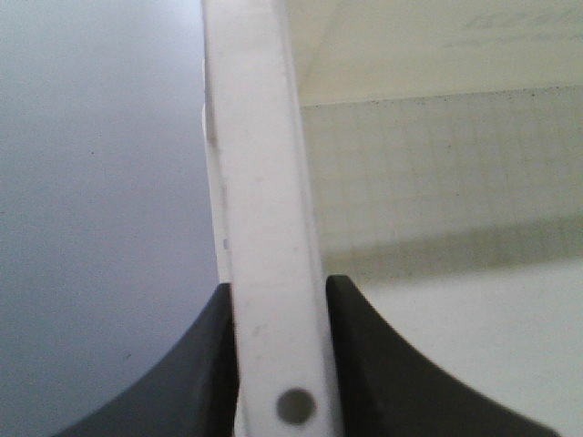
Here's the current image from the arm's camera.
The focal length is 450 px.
camera range to point (381, 159) (centimetres):
31.9
spatial distance point (327, 265) to point (510, 161) (centimetres):
15.7
point (251, 55) or point (327, 265) nearer camera:
point (251, 55)
true distance point (251, 55) to point (233, 132) (centimetres):
1.7
point (233, 132) distance to camera (centimetres):
8.9
measured depth of point (527, 143) (centimetres):
33.6
spatial distance point (381, 159) to point (340, 152) (centimetres):
3.0
point (510, 161) distance to camera (centimetres):
33.2
